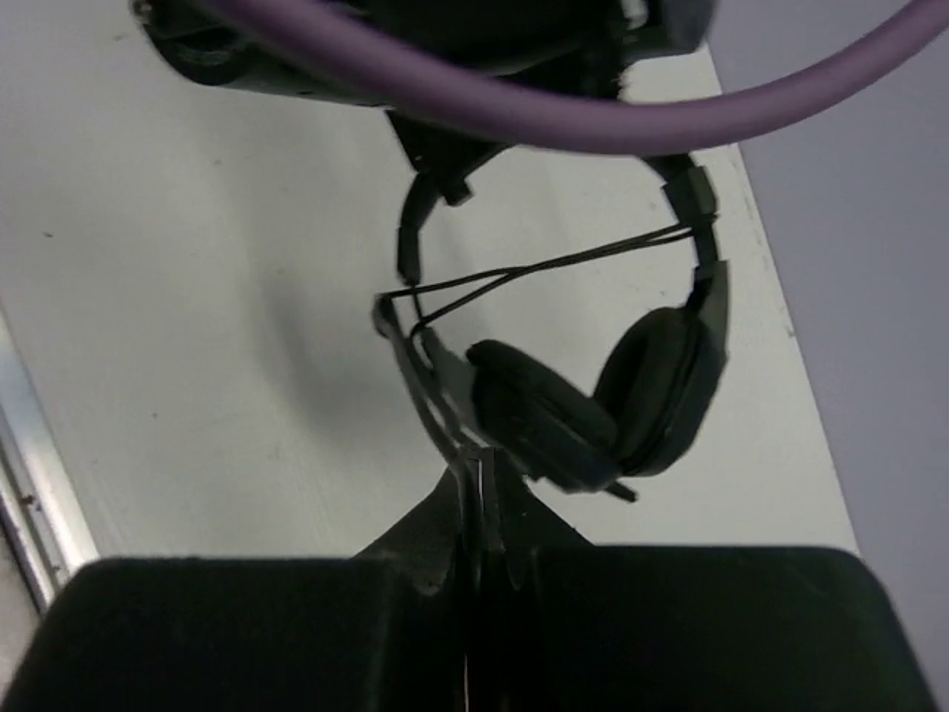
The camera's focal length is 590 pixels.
Question: In photo terms, if a rope tied to the ear cup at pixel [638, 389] is pulled rightwards, does the ear cup move toward the centre or away from the centre?
Answer: Away from the centre.

Question: For someone facing the lens head-on, which arm, left or right, could reach the ear cup without crossing their body?
Answer: Left.

